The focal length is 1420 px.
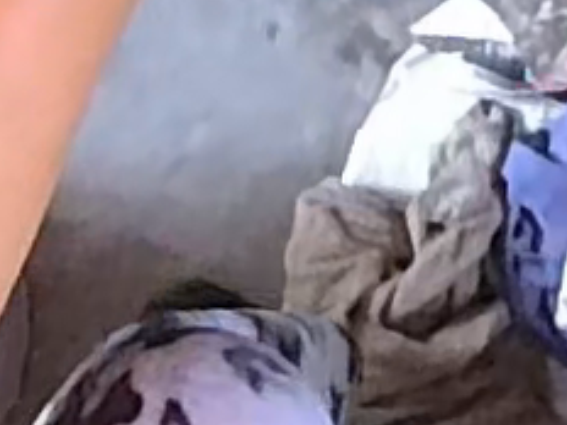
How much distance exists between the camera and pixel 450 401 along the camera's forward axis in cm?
83.2

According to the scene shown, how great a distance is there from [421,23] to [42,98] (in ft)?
1.596

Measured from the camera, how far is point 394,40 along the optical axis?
0.848 meters

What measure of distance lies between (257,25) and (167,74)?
64mm

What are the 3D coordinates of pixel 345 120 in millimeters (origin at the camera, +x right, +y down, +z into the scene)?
(38, -55, 855)

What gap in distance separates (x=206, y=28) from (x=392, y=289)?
205 mm

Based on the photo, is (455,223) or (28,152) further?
(455,223)

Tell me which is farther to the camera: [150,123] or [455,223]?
[150,123]

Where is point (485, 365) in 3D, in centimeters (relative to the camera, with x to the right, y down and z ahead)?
(11.7, 8.8, 82.7)

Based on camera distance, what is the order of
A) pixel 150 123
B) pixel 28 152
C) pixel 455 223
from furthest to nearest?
pixel 150 123 > pixel 455 223 > pixel 28 152

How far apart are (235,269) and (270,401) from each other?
446mm

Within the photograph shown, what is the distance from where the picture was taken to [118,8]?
0.391 meters

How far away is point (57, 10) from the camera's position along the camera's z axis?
0.381m

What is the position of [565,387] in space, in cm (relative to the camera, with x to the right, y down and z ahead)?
(16.3, 10.1, 82.4)

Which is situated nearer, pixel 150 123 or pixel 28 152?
pixel 28 152

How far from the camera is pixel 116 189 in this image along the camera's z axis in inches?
34.34

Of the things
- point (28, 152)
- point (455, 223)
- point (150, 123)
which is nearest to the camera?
point (28, 152)

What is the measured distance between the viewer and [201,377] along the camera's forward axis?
1.359 ft

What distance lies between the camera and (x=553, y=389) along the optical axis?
0.825 m

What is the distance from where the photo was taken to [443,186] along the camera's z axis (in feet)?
2.588

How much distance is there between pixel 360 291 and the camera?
792 mm

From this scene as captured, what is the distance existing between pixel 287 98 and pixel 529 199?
16.8 cm

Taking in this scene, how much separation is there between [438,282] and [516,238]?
5.1 centimetres
